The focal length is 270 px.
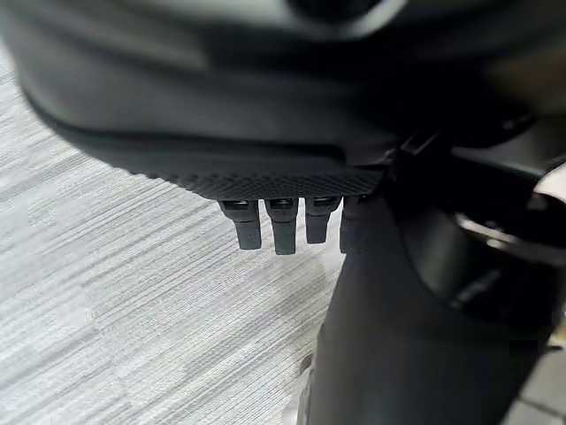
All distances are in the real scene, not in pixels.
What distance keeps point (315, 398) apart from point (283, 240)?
0.113 m

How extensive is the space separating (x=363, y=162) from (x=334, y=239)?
517mm

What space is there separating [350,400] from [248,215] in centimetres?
9.3

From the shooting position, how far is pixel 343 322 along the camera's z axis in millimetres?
81

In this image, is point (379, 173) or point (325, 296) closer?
point (379, 173)

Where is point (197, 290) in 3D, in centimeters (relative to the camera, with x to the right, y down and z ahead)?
(-19.3, 13.1, 52.8)

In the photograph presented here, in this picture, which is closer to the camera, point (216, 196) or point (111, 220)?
point (216, 196)

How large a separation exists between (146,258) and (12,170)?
1.202ft

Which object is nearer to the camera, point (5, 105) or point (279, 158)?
point (279, 158)

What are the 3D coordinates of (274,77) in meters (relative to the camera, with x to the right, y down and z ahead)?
(-0.003, -0.024, 0.044)

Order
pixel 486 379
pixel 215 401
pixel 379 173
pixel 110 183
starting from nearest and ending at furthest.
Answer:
pixel 486 379
pixel 379 173
pixel 215 401
pixel 110 183

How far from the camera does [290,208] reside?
140mm

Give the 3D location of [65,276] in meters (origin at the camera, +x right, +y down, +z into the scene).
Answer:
(-0.449, 0.102, 0.522)

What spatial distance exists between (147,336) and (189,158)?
1.811 ft

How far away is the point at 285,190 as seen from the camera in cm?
8.7

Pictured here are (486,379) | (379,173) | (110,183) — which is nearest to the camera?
(486,379)

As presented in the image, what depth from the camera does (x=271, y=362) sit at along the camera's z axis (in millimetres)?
500

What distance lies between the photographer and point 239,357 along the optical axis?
500 millimetres

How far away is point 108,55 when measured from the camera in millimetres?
40

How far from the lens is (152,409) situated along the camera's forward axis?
469mm

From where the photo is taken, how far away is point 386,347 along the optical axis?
67 millimetres

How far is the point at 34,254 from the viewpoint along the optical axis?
1.738ft

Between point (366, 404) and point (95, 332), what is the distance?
593 mm
